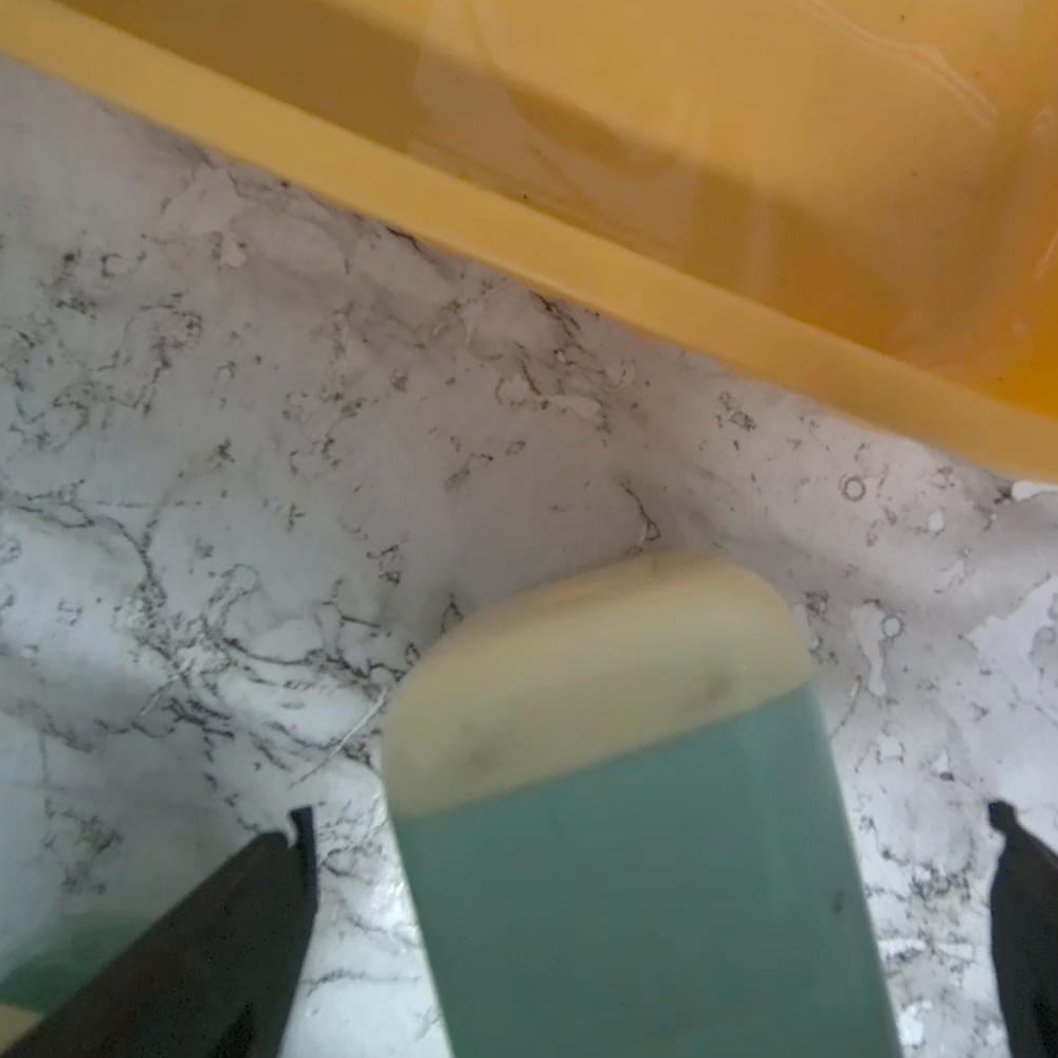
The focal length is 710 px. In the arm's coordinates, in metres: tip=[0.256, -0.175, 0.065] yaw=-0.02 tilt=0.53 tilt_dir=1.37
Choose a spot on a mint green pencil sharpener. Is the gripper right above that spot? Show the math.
Mint green pencil sharpener: pixel (612, 785)
Spot straight below the gripper: (631, 866)
Gap right in the image ~ -0.003 m
Gap up in the image ~ 0.017 m
Image right, in the arm's axes = (cos(yaw), sin(yaw)) = (cos(-0.02), sin(-0.02)) = (1.000, -0.020)
Image up, in the arm's axes = (-sin(yaw), cos(yaw)) = (0.020, 1.000)
Move = gap right * image right + gap up * image up = -0.003 * (1.000, -0.020) + 0.017 * (0.020, 1.000) = (-0.003, 0.017) m
Target = tip + move = (0.256, -0.175) + (-0.003, 0.017) = (0.253, -0.158) m
Distance to move = sqrt((-0.003)**2 + 0.017**2) = 0.017 m
Lined up (within 0.02 m)? 0.017 < 0.02, so yes
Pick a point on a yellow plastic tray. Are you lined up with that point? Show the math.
Yellow plastic tray: pixel (985, 120)
Spot straight below the gripper: (631, 866)
Gap right in the image ~ 0.089 m
Gap up in the image ~ 0.130 m
Image right, in the arm's axes = (cos(yaw), sin(yaw)) = (cos(-0.02), sin(-0.02)) = (1.000, -0.020)
Image up, in the arm's axes = (-sin(yaw), cos(yaw)) = (0.020, 1.000)
Move = gap right * image right + gap up * image up = 0.089 * (1.000, -0.020) + 0.130 * (0.020, 1.000) = (0.092, 0.128) m
Target = tip + move = (0.256, -0.175) + (0.092, 0.128) = (0.348, -0.047) m
Distance to move = sqrt(0.092**2 + 0.128**2) = 0.158 m
Lined up (within 0.02 m)? 0.158 >= 0.02, so no
